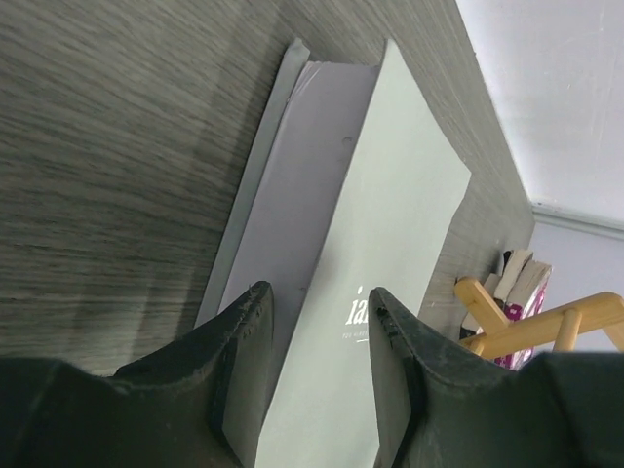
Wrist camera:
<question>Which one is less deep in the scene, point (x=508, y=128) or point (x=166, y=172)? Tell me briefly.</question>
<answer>Looks like point (x=166, y=172).</answer>
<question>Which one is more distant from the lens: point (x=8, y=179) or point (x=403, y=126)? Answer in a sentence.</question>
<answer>It would be point (x=403, y=126).</answer>
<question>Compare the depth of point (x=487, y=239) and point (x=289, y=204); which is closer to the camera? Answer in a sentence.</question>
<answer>The closer one is point (x=289, y=204).</answer>
